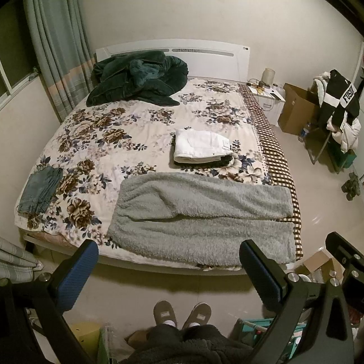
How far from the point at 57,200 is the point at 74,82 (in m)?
1.42

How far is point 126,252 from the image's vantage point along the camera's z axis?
67.4cm

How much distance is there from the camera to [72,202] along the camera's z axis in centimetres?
77.1

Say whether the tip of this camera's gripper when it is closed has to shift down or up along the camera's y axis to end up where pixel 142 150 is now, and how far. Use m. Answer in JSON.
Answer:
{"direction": "up", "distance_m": 0.229}

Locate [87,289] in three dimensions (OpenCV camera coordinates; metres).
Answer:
(-0.655, 0.760, 0.895)

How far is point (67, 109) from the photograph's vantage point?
1359mm

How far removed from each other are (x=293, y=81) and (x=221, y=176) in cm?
204.3

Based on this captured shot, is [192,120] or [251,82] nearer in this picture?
[192,120]

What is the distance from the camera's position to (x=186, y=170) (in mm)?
906

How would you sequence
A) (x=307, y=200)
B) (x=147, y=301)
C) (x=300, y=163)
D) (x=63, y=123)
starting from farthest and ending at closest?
(x=300, y=163)
(x=307, y=200)
(x=63, y=123)
(x=147, y=301)

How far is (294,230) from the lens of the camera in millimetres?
734

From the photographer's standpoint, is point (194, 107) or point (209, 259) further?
point (194, 107)

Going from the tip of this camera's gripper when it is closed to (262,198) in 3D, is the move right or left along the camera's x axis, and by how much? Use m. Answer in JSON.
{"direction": "right", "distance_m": 0.419}

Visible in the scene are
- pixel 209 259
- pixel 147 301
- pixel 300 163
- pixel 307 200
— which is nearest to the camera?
pixel 209 259

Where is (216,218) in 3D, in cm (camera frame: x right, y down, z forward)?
(16.0, 16.4, 76.0)

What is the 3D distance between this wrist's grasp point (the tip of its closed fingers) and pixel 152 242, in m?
0.61

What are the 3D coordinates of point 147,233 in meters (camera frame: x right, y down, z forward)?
(-0.150, 0.227, 0.721)

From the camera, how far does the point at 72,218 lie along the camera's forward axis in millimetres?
734

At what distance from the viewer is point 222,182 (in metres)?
0.85

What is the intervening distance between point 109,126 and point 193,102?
0.71m

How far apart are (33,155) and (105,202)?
42.23 inches

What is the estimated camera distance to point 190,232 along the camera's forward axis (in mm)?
727

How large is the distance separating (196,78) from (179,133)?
1.21 m

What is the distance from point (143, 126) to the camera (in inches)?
43.95

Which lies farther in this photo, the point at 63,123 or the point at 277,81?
the point at 277,81

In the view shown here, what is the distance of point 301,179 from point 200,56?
175.8 cm

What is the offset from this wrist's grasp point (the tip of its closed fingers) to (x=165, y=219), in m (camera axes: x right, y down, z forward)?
(-0.062, 0.131, 0.631)
